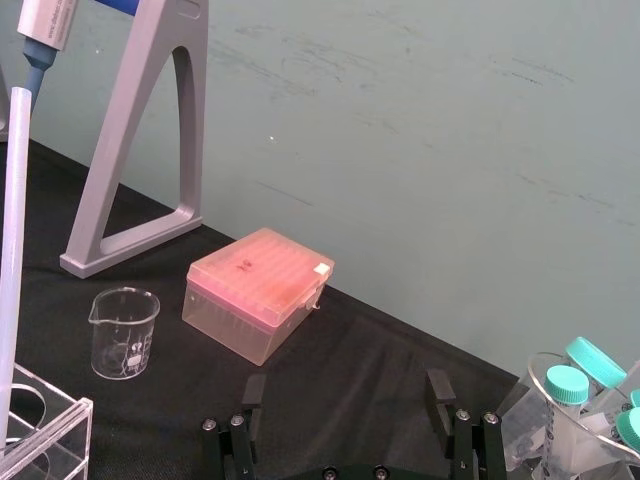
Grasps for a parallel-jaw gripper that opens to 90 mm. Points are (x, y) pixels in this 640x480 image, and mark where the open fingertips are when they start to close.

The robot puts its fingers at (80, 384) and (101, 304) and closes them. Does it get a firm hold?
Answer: Yes

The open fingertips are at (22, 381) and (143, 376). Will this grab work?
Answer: No

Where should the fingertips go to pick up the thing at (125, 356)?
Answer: [[69, 338], [171, 339]]

